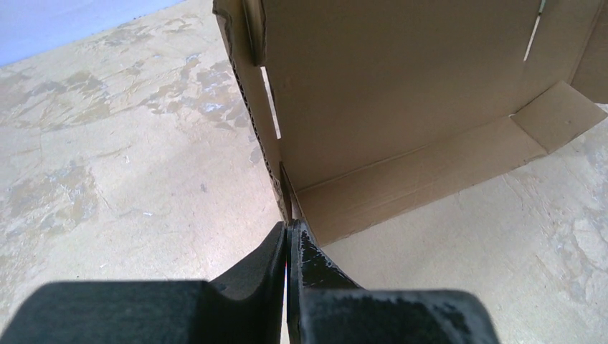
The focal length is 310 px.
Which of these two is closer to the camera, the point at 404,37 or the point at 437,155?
the point at 404,37

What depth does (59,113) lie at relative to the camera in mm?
350

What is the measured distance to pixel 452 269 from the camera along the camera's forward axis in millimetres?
248

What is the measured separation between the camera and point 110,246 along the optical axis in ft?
0.857

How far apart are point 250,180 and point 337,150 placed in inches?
3.57

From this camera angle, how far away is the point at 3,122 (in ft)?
1.126

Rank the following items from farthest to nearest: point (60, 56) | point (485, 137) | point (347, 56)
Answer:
point (60, 56)
point (485, 137)
point (347, 56)

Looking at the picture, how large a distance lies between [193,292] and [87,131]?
0.384 m

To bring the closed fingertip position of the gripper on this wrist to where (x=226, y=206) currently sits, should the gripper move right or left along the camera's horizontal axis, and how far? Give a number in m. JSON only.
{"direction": "left", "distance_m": 0.068}

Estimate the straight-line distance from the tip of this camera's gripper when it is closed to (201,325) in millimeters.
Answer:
113

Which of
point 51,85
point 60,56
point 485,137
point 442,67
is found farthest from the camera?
point 60,56

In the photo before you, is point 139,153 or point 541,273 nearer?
point 541,273

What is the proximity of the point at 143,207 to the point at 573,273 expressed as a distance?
0.371m

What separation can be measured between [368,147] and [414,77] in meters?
0.070

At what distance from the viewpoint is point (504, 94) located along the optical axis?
0.288 metres

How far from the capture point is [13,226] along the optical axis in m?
0.273

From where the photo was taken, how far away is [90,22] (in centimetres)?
45.2

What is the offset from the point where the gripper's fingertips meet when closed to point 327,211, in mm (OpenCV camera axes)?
(24, 9, 127)

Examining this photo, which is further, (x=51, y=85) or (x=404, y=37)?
(x=51, y=85)

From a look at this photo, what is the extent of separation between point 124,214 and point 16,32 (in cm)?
35.1

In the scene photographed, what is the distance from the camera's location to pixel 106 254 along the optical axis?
0.845 feet

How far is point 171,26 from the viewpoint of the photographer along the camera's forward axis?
445 millimetres

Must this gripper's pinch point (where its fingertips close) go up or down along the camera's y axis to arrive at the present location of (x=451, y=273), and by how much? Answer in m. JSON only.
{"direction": "down", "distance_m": 0.055}

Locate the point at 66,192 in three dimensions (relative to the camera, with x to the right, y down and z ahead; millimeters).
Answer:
(-232, 17, 291)

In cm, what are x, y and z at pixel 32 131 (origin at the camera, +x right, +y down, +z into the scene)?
(-30.4, -4.8, 33.5)

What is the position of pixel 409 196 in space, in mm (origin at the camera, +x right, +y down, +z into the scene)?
(92, 20, 284)

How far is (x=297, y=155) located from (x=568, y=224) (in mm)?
246
